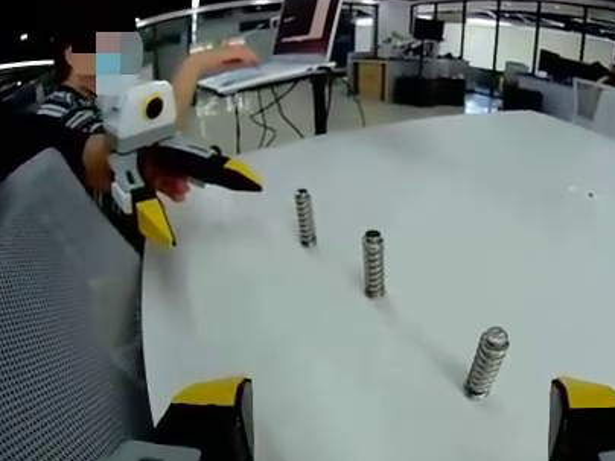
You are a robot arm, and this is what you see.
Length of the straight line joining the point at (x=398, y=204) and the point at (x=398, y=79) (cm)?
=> About 482.3 centimetres apart.
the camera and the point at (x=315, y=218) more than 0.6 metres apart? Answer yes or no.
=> no
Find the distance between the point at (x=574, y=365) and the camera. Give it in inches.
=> It's 6.0 inches away.
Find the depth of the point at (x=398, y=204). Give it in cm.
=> It's about 38.6 centimetres away.
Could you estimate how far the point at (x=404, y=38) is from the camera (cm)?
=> Close to 465.1 centimetres.
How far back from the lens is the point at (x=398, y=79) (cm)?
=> Looks like 445.3 centimetres.
